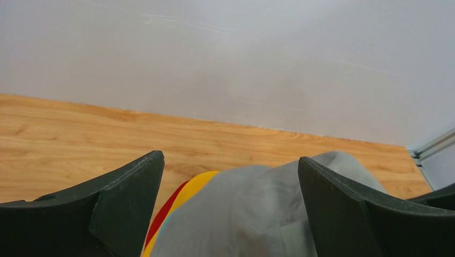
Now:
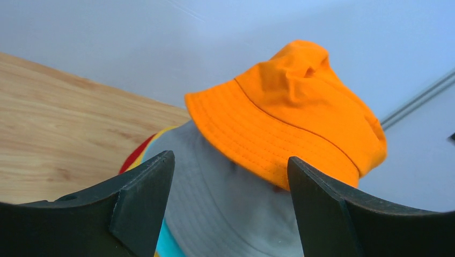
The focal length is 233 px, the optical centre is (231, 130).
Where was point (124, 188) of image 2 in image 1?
on the gripper
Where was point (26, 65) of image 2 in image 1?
[77, 108]
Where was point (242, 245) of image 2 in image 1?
out of view
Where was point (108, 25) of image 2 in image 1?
[134, 60]
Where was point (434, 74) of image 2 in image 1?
out of view
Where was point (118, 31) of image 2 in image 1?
[144, 63]
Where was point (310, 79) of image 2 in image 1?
hidden
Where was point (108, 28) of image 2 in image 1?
[135, 62]
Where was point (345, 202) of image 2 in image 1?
on the gripper
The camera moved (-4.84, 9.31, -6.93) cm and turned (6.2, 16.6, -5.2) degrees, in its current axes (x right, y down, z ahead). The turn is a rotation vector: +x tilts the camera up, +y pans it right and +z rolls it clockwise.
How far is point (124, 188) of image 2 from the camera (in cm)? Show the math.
Match in image 1: it moves with the camera, so can't triangulate
Depth ≈ 8.5 cm
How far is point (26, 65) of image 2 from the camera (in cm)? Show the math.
Match in image 1: (77, 108)
Lens distortion: small
With the camera's turn undone = (77, 108) rotated by (-6.2, -16.6, 5.2) degrees = (-42, 109)
Disparity in x = -42 - 26 = -68 px
Pixels from centre = -42 - 231 = -273 px
Depth = (focal length × move right - pixels from centre × move ahead) / disparity = (233 × (-4.84) - (-273) × (-6.93)) / (-68) = (-1127.72 - 1891.89) / (-68) = -3019.61 / (-68) = 44.4 cm
